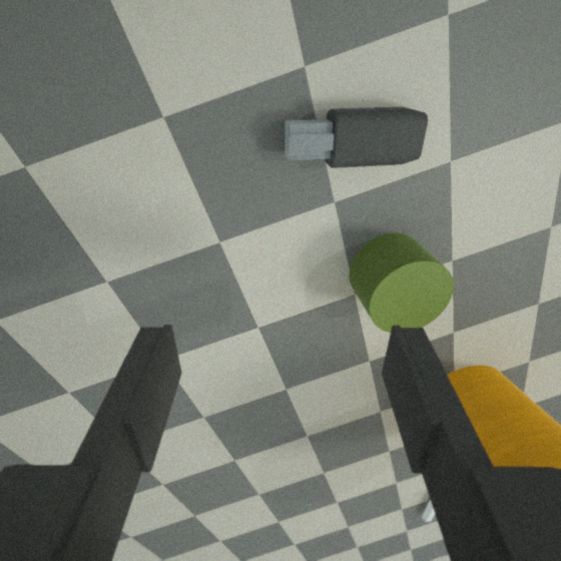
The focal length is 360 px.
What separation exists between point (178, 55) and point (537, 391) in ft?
0.94

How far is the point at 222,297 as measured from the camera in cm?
15.9

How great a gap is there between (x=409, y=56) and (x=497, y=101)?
4.1 centimetres

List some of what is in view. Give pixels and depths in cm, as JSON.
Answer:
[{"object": "cylinder", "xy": [400, 282], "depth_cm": 13.8}, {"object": "plug", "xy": [359, 137], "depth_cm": 11.9}]

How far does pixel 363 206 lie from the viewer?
0.15 m

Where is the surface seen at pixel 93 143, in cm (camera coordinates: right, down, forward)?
(-6.2, -4.5, 11.8)

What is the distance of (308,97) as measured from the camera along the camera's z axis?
0.12 meters

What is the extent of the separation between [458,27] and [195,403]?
197 millimetres

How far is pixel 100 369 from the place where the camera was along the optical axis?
169 mm

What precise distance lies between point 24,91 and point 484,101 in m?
0.15

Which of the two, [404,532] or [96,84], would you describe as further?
[404,532]

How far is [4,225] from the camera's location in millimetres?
127

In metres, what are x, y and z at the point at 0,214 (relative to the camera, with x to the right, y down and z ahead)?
(-0.098, -0.023, 0.125)

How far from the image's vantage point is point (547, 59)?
0.417 ft

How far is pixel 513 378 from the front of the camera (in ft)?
0.75

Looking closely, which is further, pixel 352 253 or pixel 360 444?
pixel 360 444

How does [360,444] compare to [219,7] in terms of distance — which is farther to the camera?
[360,444]

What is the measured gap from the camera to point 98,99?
0.11 m
